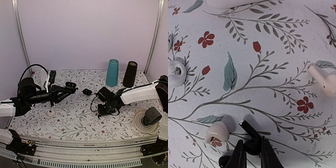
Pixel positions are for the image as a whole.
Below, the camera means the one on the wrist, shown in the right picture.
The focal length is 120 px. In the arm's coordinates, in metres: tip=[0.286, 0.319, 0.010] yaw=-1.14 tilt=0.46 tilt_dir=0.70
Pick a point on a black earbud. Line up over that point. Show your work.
Black earbud: pixel (248, 129)
Going straight down, the gripper lands at: (254, 142)
Error right in the image ≈ -0.003 m
Error up in the image ≈ 0.015 m
Image right, in the arm's axes = (cos(yaw), sin(yaw)) = (cos(-1.14), sin(-1.14)) = (0.418, -0.909)
Image up, in the arm's axes = (-sin(yaw), cos(yaw)) = (0.909, 0.418)
Move = error right × image right + error up × image up = -0.003 × (0.418, -0.909) + 0.015 × (0.909, 0.418) = (0.012, 0.009) m
Goal = tip + move = (0.286, 0.319) + (0.012, 0.009) = (0.298, 0.328) m
Distance to move = √(0.012² + 0.009²) = 0.015 m
Lined up before moving (within 0.02 m)? 0.015 < 0.02, so yes
